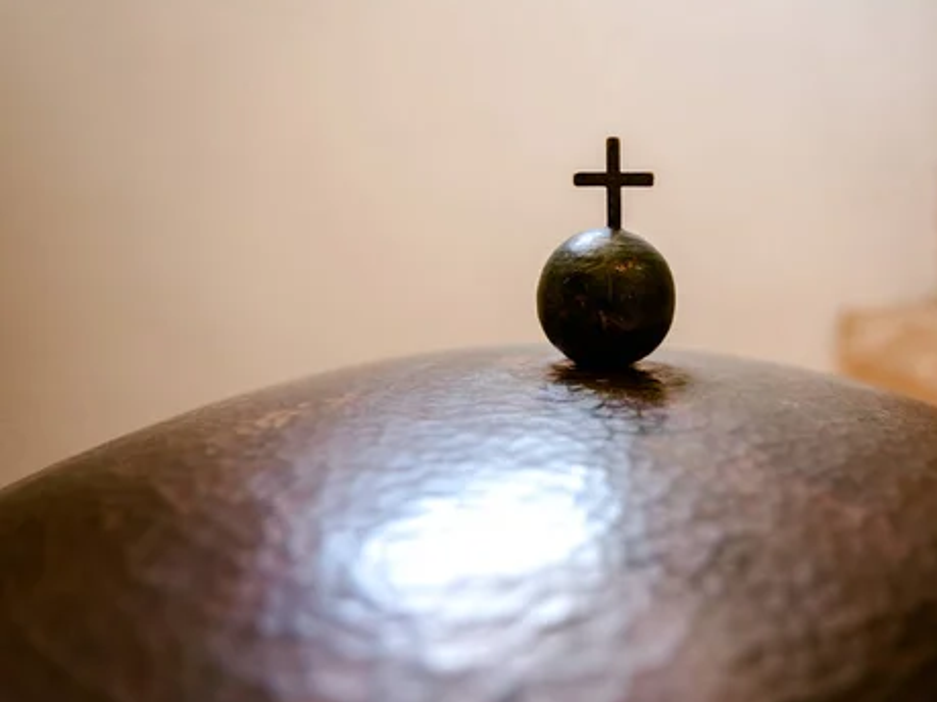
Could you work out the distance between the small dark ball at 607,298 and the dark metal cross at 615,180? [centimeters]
7.4 cm
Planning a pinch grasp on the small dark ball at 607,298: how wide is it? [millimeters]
59 mm
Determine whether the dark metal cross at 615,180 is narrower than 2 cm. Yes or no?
no
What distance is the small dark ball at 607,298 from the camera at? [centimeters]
70.7 cm
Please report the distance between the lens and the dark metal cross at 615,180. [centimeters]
75.7 cm
